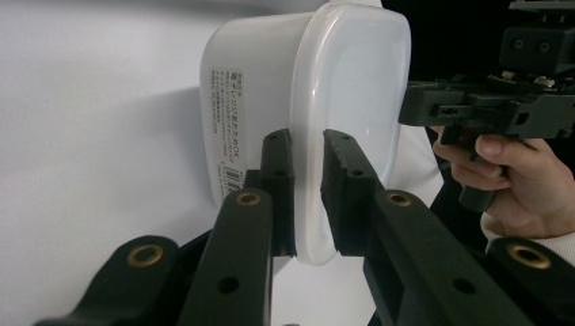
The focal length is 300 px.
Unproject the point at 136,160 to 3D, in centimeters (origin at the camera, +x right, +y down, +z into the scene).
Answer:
(-7.2, -0.1, 14.0)

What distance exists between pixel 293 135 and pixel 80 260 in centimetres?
9.7

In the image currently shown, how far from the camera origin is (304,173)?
111 millimetres

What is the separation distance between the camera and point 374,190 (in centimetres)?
8.0

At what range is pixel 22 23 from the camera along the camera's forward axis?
11.8cm

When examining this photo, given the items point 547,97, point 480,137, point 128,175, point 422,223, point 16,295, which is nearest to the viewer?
point 422,223

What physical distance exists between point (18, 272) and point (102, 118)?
0.066m

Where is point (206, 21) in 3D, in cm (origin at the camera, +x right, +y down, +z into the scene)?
(-5.3, -9.3, 19.2)

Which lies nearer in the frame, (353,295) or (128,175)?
(128,175)

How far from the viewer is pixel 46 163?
0.373 feet

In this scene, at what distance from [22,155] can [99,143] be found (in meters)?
0.027

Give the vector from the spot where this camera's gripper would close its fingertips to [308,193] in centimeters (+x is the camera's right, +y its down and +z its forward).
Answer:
(0.3, 1.6, 0.6)

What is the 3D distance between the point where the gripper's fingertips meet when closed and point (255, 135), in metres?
0.037

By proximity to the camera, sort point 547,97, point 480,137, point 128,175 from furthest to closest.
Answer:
1. point 480,137
2. point 547,97
3. point 128,175

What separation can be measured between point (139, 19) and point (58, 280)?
129 mm

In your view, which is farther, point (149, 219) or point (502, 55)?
point (502, 55)

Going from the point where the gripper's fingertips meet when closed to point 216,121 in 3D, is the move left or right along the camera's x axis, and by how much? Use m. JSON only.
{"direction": "left", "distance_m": 0.041}

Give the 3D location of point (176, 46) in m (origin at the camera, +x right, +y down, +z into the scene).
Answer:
(-0.064, -0.068, 0.171)

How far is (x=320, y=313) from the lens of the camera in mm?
214

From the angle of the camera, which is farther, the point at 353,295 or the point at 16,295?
the point at 353,295

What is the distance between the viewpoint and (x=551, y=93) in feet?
0.653

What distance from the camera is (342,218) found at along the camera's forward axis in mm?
85

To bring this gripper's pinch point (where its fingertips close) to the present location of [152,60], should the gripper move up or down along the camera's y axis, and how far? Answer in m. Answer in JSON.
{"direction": "up", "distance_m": 0.050}

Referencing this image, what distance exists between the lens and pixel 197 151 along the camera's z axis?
0.166 metres

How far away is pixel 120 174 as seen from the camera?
0.133m

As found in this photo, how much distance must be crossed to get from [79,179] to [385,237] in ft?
0.398

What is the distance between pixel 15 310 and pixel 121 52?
0.376 ft
